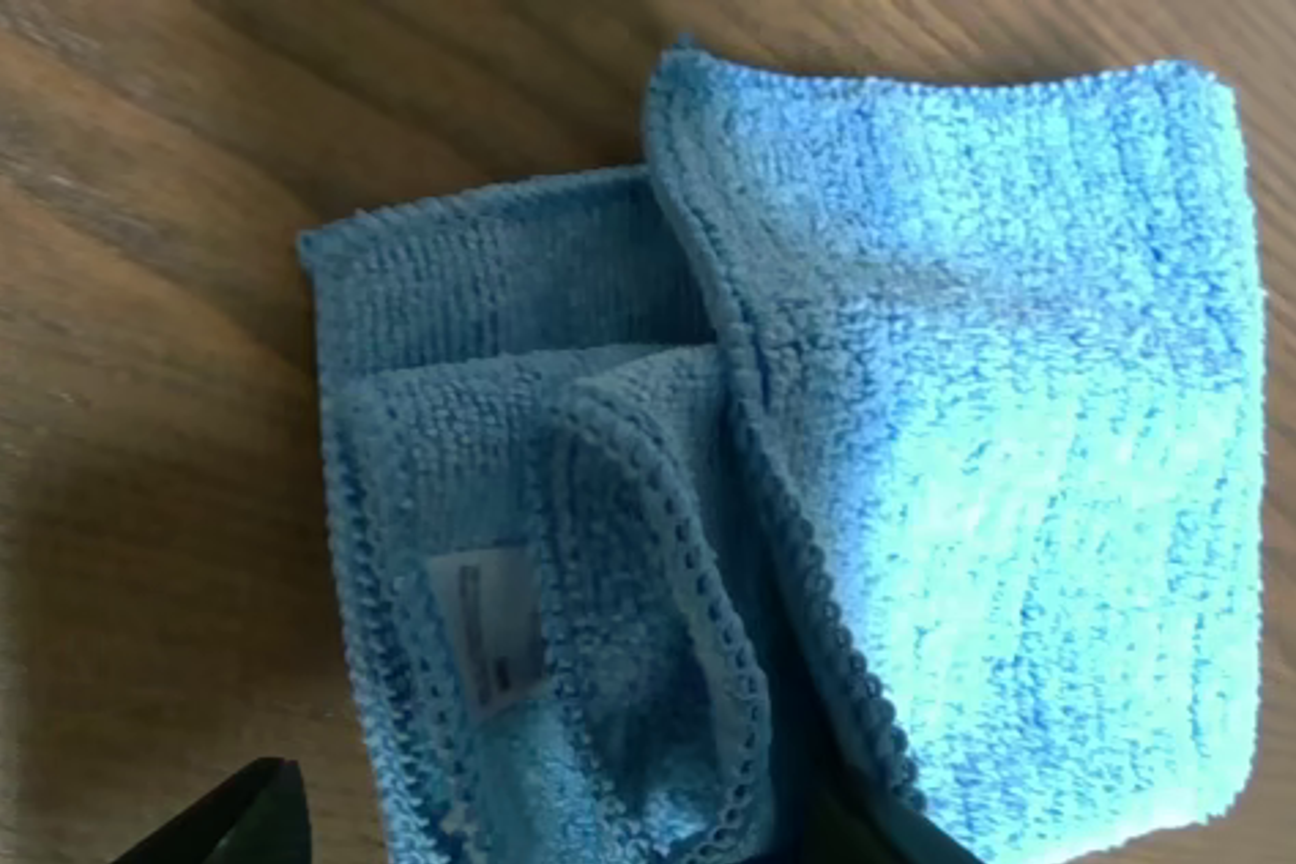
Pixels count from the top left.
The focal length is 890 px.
**Question:** real length of the small white tag in millimetres? Answer in JSON.
**Answer:** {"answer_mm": 18}

**Question:** What distance is the small white tag from the camera at in millimetres? Answer in JSON.
**Answer:** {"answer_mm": 98}

**Question:** width of the small white tag in millimetres? Answer in JSON.
**Answer:** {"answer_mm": 10}

